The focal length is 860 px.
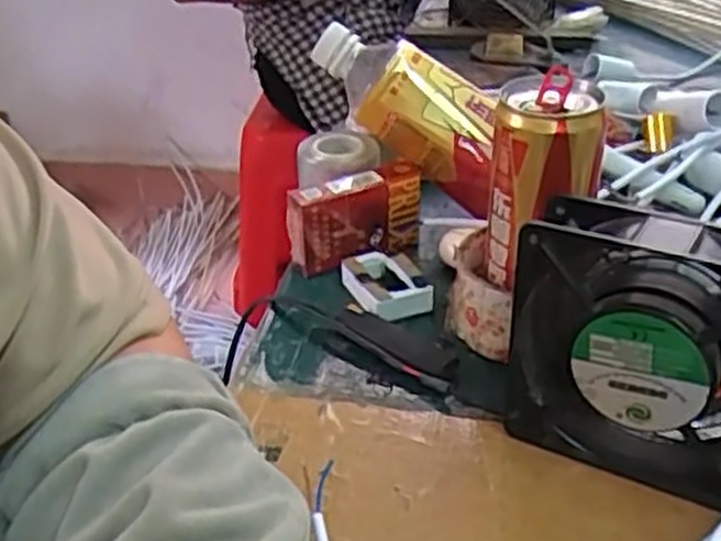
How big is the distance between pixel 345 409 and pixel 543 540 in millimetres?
127

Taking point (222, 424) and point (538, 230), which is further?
point (538, 230)

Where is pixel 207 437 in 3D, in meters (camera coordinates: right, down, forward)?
(-0.056, 0.061, 0.314)

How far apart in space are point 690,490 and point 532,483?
7.1cm

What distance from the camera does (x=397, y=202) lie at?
56.8cm

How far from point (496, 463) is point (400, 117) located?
24.5 centimetres

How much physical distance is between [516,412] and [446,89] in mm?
231

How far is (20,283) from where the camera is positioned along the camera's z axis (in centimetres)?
30.4

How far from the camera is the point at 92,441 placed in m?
0.305

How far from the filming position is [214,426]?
32.0cm

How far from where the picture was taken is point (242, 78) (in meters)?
2.038

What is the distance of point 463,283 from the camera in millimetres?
485

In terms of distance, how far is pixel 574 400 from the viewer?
41.4cm

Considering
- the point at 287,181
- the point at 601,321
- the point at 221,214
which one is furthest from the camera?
the point at 221,214

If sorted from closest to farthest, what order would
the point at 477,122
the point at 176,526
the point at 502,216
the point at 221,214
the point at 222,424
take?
the point at 176,526
the point at 222,424
the point at 502,216
the point at 477,122
the point at 221,214

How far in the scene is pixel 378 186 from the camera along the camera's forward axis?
0.562 metres

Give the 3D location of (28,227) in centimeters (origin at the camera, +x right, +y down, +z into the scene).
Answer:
(-12.0, -1.6, 30.9)

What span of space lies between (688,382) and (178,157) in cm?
196.7

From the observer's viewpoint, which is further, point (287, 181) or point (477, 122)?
point (287, 181)

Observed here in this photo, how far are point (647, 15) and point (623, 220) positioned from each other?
2.309 ft

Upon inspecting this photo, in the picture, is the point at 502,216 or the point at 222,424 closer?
the point at 222,424

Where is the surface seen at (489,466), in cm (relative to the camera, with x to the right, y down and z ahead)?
(6.3, 9.6, 41.9)

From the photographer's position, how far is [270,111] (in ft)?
4.968
